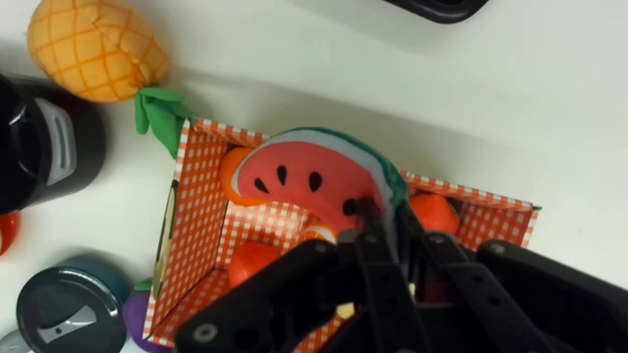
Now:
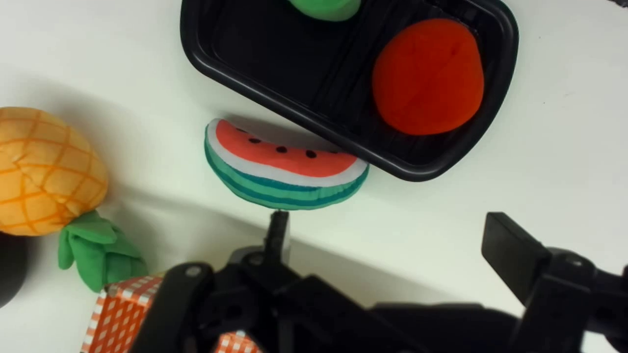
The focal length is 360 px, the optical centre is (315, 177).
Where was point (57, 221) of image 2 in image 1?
[133, 82]
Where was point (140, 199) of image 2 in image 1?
[195, 79]
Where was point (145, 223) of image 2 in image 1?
[203, 101]
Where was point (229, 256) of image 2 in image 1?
[282, 124]
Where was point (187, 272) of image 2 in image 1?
on the gripper
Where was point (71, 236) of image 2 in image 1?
[145, 101]
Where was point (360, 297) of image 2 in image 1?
[405, 152]
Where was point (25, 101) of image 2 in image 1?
out of view
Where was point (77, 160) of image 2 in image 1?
[142, 26]
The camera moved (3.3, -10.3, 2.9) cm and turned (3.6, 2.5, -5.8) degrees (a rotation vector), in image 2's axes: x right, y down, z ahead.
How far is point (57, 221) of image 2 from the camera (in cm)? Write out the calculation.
In image 1: (133, 82)
Lens distortion: small
Corrected for the turn = (133, 82) rotated by (-3.6, -2.5, 5.8) degrees = (126, 85)
Disparity in y = 85 - 221 = -136 px
Pixels from centre = 85 - 177 = -92 px
Depth = (focal length * move down - pixels from centre * move ahead) / disparity = (360 * (-10.3) - (-92) * 2.9) / (-136) = (-3708 - (-266.8)) / (-136) = -3441.2 / (-136) = 25.3 cm
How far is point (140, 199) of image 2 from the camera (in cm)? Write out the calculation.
In image 1: (195, 79)
Lens distortion: small
Corrected for the turn = (195, 79) rotated by (-3.6, -2.5, 5.8) degrees = (189, 89)
Disparity in y = 89 - 199 = -110 px
Pixels from centre = 89 - 177 = -88 px
Depth = (focal length * move down - pixels from centre * move ahead) / disparity = (360 * (-10.3) - (-88) * 2.9) / (-110) = (-3708 - (-255.2)) / (-110) = -3452.8 / (-110) = 31.4 cm
